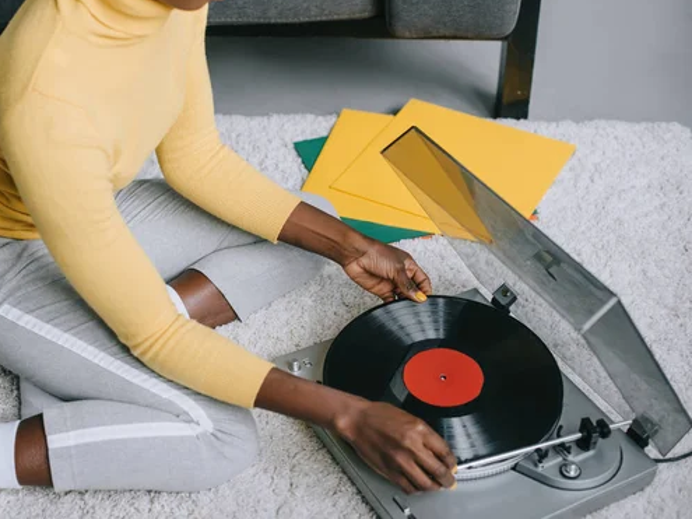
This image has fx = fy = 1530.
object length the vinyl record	29 cm.
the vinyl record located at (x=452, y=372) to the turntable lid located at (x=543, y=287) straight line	18 cm.
